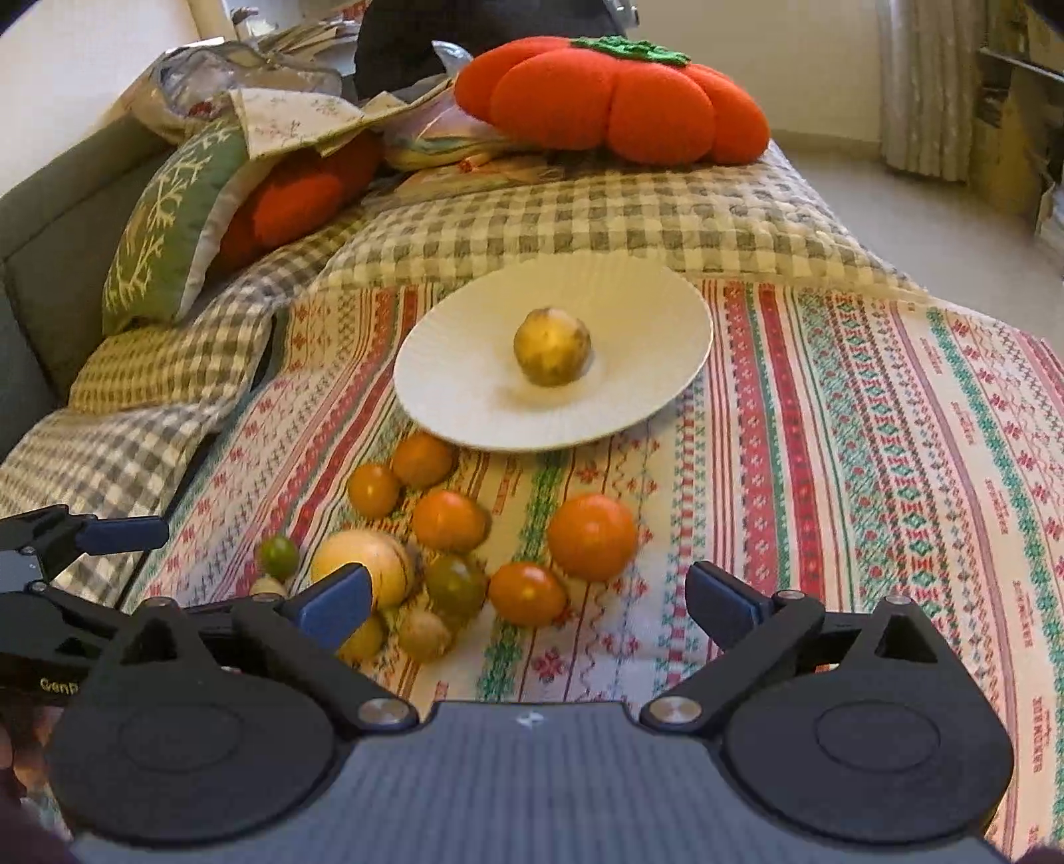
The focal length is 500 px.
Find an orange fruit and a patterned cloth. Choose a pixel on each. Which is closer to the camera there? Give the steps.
Orange fruit: at (592, 538), depth ≈ 22.5 cm
Patterned cloth: at (855, 448), depth ≈ 26.0 cm
Compare the depths: 22.5 < 26.0
Closer: orange fruit
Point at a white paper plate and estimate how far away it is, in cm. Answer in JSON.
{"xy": [463, 388], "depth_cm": 33.6}
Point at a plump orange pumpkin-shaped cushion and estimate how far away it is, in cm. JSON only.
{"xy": [640, 100], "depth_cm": 38.3}
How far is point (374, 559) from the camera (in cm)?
23.4
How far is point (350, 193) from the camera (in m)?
0.599
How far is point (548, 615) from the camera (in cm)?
22.4
